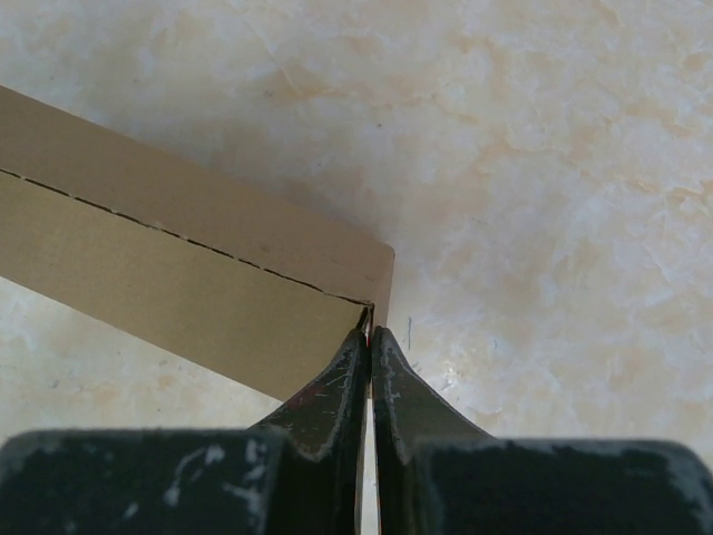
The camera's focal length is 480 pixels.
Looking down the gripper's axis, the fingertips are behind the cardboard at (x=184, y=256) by 3 cm.
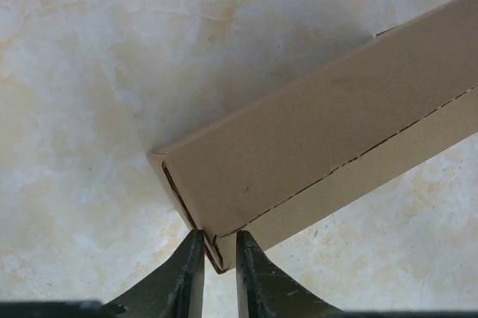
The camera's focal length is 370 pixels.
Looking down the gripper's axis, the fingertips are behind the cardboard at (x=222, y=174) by 3 cm.
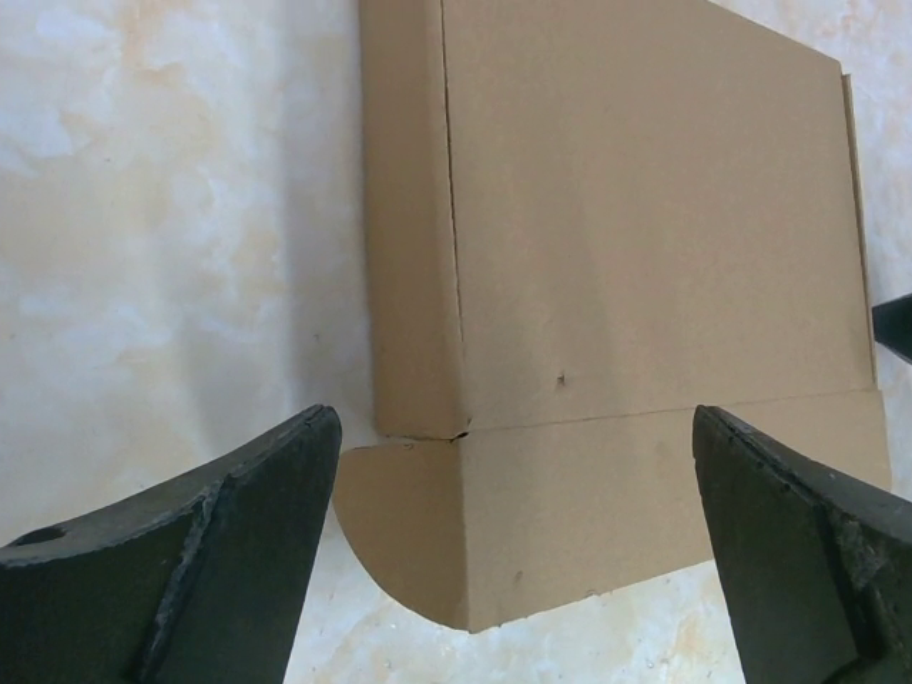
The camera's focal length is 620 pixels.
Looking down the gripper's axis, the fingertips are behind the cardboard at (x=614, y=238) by 9 cm.
